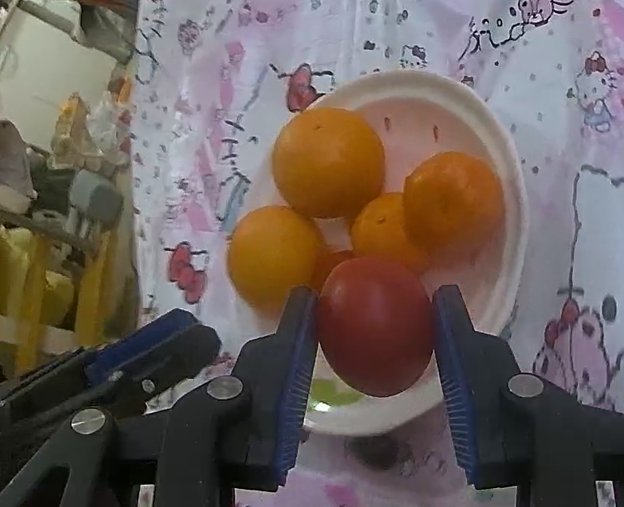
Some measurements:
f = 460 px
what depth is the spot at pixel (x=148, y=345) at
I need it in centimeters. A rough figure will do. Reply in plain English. The spot at pixel (x=148, y=345) appears at a camera distance of 20 centimeters.
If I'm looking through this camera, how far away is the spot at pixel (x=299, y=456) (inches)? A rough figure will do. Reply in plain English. The camera sees the spot at pixel (x=299, y=456) at a depth of 10 inches.
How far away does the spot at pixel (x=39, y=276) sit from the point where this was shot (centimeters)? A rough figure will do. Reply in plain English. The spot at pixel (x=39, y=276) sits 152 centimeters from the camera.
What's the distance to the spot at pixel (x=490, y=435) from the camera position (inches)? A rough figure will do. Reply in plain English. The spot at pixel (x=490, y=435) has a depth from the camera of 3 inches.
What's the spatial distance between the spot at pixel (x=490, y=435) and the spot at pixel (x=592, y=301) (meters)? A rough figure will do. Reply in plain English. A string stretched from the spot at pixel (x=490, y=435) to the spot at pixel (x=592, y=301) would measure 0.11 meters.
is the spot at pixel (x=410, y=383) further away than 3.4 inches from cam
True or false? true
